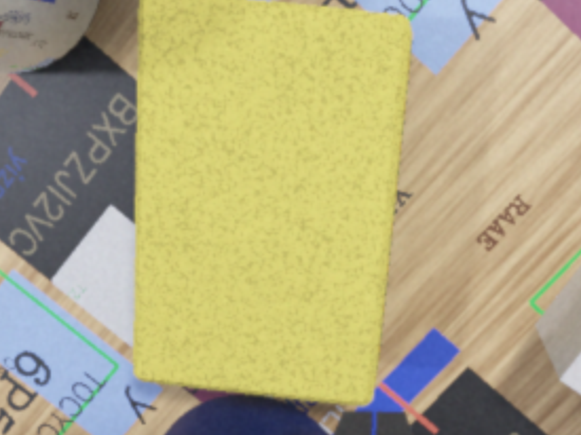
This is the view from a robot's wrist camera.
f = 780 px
Question: The spot at pixel [427, 212] further away than the sponge located at [265, 193]?
Answer: yes

Question: 10 centimetres: is the spot at pixel [195, 184] farther than that from the camera?
Answer: yes

Question: Roughly how far is the sponge located at [265, 193] from the spot at pixel [64, 357] in the actual scene in cm? Roughly is fine.
Answer: 11 centimetres

Question: Guess how far the spot at pixel [419, 117] is from the lens. (Unit: cm) Roughly is fine.
Answer: 24 centimetres

Question: The spot at pixel [400, 203] and the spot at pixel [197, 142]: which is further from the camera?
Answer: the spot at pixel [400, 203]

Question: What's the depth to the spot at pixel [309, 324] in cm? Roughly is fine.
Answer: 22 centimetres

Question: Estimate the distance that separates the spot at pixel [419, 117] and the spot at pixel [400, 203]. (Unit: cm) Roughly is fine.
Answer: 3 centimetres

